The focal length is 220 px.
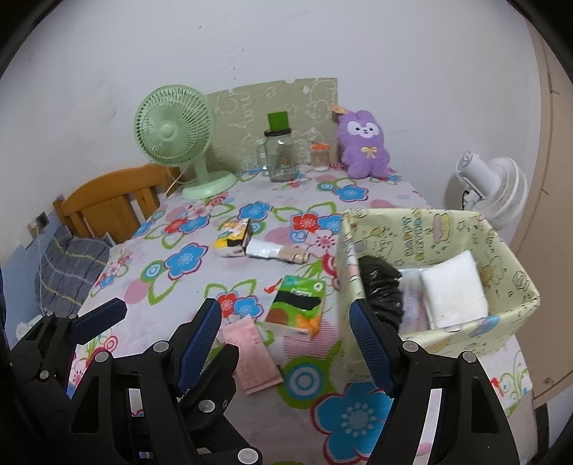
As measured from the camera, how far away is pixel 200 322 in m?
0.090

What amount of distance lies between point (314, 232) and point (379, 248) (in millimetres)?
145

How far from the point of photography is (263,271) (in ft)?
1.033

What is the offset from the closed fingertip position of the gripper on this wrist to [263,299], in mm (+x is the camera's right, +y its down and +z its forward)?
(-28, 33, 144)

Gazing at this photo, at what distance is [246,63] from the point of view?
0.479 meters

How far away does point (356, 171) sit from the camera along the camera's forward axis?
0.530 meters

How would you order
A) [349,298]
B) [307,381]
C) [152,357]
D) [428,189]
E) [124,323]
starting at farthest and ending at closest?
[428,189]
[124,323]
[307,381]
[349,298]
[152,357]

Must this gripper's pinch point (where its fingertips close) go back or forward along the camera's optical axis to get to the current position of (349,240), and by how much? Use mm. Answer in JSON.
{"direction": "forward", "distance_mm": 59}

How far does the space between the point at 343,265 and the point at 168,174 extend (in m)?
0.705

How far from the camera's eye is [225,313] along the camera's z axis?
0.262 m

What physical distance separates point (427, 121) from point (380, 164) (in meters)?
0.302

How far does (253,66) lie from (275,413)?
76.0cm

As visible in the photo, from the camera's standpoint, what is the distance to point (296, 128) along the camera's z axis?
0.608m

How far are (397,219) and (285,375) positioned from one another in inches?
7.98

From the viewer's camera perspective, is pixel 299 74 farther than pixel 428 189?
No

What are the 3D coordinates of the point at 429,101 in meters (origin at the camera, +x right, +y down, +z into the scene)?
(0.476, -0.473, 0.490)

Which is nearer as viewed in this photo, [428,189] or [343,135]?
[343,135]

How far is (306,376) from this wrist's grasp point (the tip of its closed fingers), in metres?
0.111

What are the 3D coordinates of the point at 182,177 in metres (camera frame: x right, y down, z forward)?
(-0.369, -0.243, 0.711)

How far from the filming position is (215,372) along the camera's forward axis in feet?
0.288

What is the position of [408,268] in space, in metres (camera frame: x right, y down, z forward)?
(0.160, 0.031, 0.254)

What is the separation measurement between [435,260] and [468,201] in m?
0.533

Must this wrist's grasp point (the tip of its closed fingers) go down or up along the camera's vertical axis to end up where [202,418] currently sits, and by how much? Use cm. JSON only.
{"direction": "down", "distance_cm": 3.1}

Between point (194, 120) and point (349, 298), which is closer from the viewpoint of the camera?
point (349, 298)

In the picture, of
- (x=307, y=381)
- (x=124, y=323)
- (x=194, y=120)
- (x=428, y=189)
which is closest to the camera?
(x=307, y=381)

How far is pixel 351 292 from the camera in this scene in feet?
0.493

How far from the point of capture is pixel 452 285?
16.4 cm
